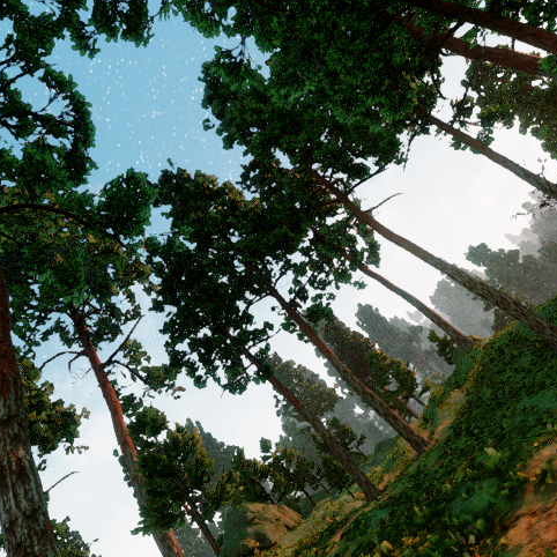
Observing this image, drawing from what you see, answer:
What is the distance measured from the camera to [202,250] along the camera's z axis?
30238 millimetres

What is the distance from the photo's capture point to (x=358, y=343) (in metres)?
67.0

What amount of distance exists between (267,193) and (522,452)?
34.0 metres

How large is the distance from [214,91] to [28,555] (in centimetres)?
3071

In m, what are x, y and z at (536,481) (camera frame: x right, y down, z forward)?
(6.21, 4.90, 9.31)

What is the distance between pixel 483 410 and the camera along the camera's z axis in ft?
66.1

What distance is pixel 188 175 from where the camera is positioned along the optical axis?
33320 millimetres

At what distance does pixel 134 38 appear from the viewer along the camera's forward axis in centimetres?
1283

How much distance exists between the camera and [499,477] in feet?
35.3

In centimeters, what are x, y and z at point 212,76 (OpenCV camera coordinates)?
(-531, -1582, 2873)

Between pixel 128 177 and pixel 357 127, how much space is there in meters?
15.8

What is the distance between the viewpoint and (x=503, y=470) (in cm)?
1075

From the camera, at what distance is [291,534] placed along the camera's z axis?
2339 centimetres

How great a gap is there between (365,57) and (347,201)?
44.7ft

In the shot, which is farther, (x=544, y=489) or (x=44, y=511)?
(x=544, y=489)

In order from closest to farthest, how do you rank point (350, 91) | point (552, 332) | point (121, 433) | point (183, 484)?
point (350, 91) → point (552, 332) → point (183, 484) → point (121, 433)

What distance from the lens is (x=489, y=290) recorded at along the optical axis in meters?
19.8

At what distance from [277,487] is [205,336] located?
17015mm

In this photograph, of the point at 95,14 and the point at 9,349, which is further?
the point at 95,14

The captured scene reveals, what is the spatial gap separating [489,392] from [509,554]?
1542cm

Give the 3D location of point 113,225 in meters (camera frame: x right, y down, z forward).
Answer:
(-5.26, -1.68, 11.44)

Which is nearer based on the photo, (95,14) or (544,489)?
(544,489)

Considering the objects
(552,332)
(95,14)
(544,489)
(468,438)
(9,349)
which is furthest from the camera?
(552,332)
